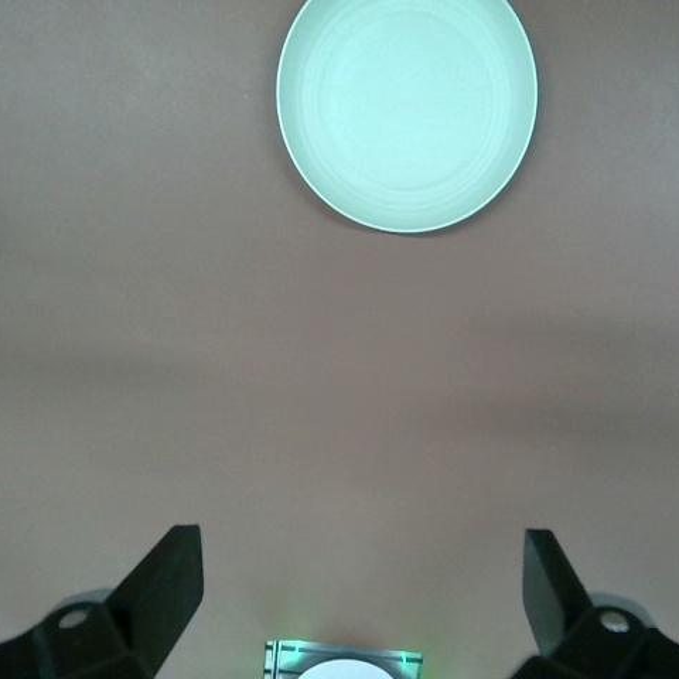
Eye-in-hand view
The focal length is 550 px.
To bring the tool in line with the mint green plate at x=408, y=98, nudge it right.
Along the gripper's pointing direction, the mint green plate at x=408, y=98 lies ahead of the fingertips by 14.0 inches.
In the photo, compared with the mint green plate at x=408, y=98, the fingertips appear lower.
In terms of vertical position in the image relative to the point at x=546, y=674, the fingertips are further up.
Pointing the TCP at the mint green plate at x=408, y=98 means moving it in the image up.
